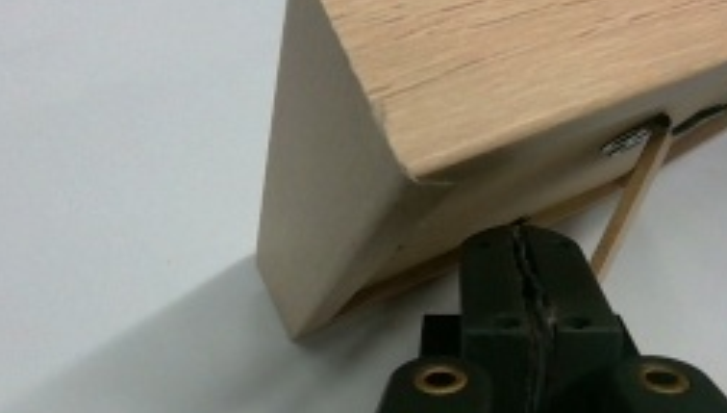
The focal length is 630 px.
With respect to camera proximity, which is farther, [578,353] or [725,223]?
[725,223]

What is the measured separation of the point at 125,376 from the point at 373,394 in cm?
6.1

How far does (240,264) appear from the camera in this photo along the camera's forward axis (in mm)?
182

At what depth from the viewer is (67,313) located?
17.3 centimetres

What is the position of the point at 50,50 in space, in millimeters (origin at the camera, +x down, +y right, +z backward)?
(-53, -106, -238)

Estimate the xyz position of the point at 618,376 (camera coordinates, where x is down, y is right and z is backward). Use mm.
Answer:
(20, 30, -69)

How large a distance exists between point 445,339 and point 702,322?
4.51 inches

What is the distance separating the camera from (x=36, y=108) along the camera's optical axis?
0.721 ft

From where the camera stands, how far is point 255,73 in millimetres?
233

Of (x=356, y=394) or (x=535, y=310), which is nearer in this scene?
(x=535, y=310)

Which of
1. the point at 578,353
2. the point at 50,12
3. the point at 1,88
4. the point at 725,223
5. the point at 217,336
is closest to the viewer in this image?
the point at 578,353

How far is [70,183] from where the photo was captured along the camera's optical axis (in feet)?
0.657

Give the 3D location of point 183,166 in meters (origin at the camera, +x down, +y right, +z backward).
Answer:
(-0.012, -0.054, -0.205)

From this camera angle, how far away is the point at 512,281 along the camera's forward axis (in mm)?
90

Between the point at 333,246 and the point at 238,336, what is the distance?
90mm

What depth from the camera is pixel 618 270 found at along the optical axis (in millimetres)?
180

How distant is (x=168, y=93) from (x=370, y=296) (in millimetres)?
106

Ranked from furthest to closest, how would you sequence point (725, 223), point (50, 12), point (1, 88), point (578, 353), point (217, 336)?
1. point (50, 12)
2. point (1, 88)
3. point (725, 223)
4. point (217, 336)
5. point (578, 353)

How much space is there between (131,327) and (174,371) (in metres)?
0.018

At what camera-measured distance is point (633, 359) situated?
0.236 feet

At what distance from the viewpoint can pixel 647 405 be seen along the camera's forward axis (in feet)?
0.206

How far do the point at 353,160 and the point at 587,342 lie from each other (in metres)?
0.037

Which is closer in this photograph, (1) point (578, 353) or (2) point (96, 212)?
(1) point (578, 353)
